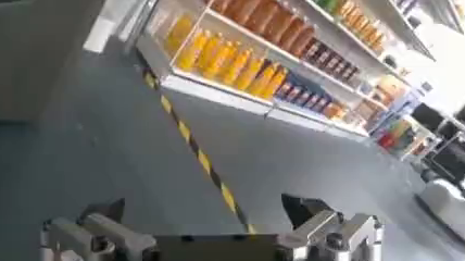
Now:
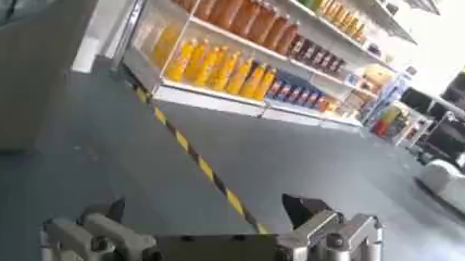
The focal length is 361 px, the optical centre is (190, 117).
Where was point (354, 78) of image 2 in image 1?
[367, 88]
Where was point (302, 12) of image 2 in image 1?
[320, 16]
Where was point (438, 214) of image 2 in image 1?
[433, 235]
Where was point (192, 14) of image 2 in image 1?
[209, 6]
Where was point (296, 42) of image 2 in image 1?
[310, 46]
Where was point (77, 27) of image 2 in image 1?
[91, 9]
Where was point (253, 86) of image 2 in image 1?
[263, 84]
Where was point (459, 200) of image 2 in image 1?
[456, 223]
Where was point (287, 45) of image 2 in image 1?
[301, 47]
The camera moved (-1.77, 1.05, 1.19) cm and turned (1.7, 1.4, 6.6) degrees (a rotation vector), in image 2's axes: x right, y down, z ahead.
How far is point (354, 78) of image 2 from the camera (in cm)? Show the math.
Same point in image 1: (367, 88)
Lens distortion: small
Without the rotation = (367, 88) rotated by (-1.7, -1.4, -6.6) degrees = (352, 80)
Shift in x = 352 − 354 = -2 px, too small to triangulate
Depth by eye ≈ 308.2 cm
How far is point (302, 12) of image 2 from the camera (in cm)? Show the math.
Same point in image 1: (320, 16)
Lens distortion: small
Without the rotation = (320, 16) rotated by (-1.7, -1.4, -6.6) degrees = (297, 15)
Shift in x = 297 − 302 = -5 px, too small to triangulate
Depth by eye ≈ 204.6 cm
